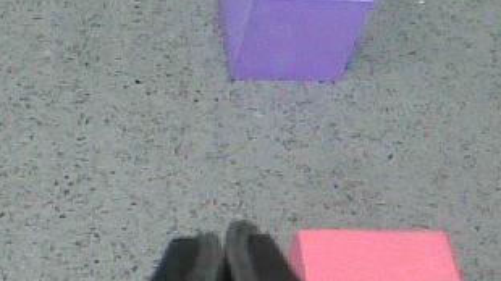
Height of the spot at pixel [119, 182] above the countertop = 0.0 cm.
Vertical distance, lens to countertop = 30.5 cm.
